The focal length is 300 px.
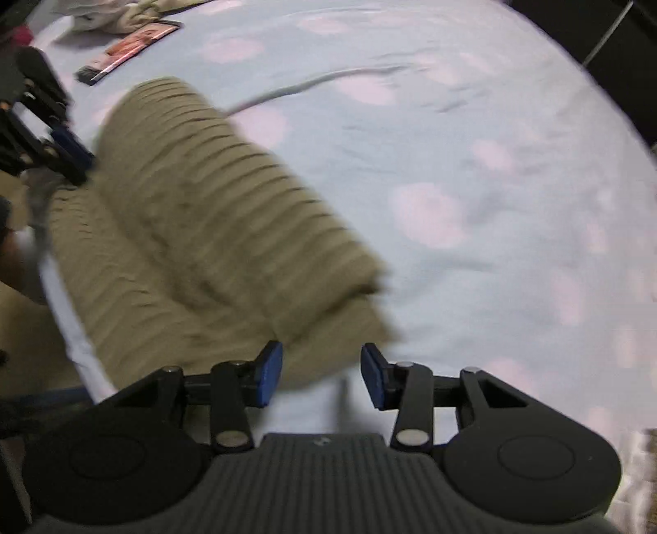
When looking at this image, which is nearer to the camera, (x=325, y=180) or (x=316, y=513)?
(x=316, y=513)

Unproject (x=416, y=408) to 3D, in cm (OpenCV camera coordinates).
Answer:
(2.3, 3.2, 7.0)

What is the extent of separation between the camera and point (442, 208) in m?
0.266

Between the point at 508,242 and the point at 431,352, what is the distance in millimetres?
145

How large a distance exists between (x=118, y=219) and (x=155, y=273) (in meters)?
0.062

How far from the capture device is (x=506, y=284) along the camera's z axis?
0.247m

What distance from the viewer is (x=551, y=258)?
0.267 meters

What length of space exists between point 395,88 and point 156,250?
33.2cm

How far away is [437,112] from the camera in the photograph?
32.0 cm

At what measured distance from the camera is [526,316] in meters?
0.238

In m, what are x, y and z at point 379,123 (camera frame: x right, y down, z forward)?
(0.058, -0.170, 0.296)

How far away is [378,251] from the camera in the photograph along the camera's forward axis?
0.790 ft

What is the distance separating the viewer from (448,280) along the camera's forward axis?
240 mm

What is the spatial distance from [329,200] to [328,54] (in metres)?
0.256

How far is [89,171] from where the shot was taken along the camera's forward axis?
20.9 centimetres

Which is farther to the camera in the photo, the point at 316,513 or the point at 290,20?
the point at 290,20

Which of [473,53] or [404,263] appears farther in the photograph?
[473,53]

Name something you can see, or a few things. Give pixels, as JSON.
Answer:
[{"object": "phone", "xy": [127, 49]}]
